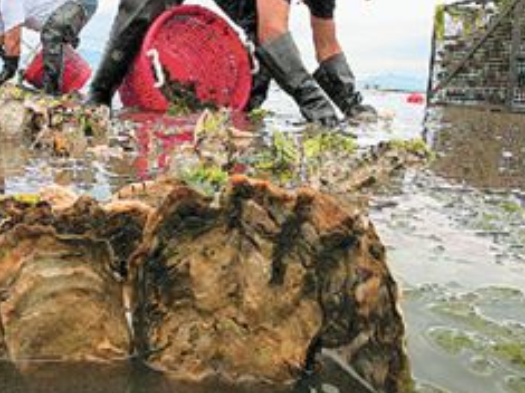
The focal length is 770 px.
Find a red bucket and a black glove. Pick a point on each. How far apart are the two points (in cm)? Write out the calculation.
Red bucket: at (188, 61), depth ≈ 312.7 cm
Black glove: at (296, 79), depth ≈ 290.4 cm
Difference in the image plane ≈ 41.4 cm
Depth difference = 312.7 − 290.4 = 22.3 cm
Total distance = √(difference in the image plane² + depth difference²) = √(41.4² + 22.3²) = 47.0 cm
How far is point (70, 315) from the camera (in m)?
1.09
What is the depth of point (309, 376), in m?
1.07
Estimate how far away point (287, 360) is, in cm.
106.7
